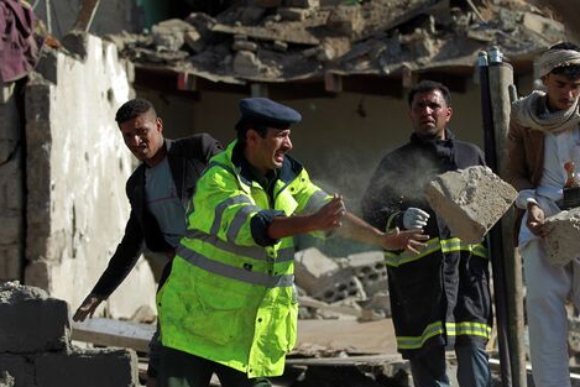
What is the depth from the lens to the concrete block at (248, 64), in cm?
1532.8
